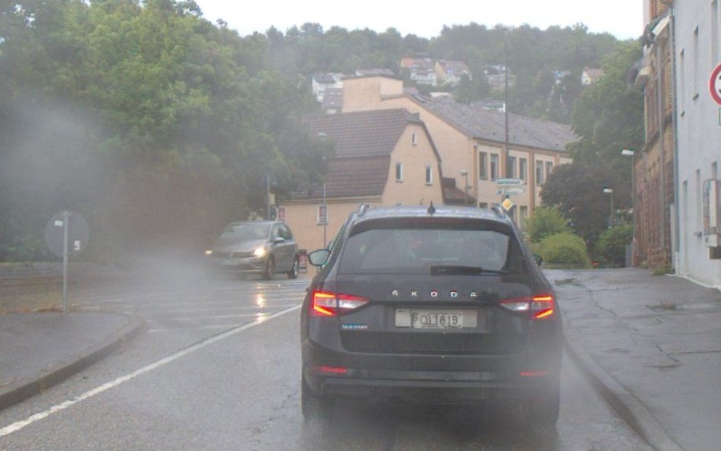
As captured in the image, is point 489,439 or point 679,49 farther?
point 679,49

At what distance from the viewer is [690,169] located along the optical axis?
27144mm

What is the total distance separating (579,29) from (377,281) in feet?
33.2

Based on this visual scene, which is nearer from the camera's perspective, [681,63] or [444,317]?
[444,317]

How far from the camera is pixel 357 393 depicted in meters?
7.81

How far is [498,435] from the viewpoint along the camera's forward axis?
313 inches

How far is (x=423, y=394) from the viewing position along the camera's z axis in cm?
782

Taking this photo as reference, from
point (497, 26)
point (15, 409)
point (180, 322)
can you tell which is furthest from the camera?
point (497, 26)

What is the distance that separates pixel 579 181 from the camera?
75.0 m

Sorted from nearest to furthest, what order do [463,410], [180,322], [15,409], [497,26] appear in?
[463,410]
[15,409]
[180,322]
[497,26]

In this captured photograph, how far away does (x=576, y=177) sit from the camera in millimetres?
75036

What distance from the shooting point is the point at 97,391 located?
1007 cm

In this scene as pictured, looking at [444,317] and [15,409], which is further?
[15,409]

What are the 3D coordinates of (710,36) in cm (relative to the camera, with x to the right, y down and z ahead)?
(628, -324, 2329)

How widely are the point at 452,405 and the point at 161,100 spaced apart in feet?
88.5

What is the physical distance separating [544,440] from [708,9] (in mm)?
16997

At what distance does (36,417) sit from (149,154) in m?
26.1

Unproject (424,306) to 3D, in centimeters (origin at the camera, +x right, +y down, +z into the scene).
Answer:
(39, 46, 778)

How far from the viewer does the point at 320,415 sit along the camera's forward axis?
787 centimetres

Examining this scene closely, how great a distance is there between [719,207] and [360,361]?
1430cm

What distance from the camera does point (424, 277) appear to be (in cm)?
781

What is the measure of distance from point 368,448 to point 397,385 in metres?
0.42

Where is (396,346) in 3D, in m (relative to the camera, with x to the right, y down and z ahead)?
(0.22, 0.69, 7.74)
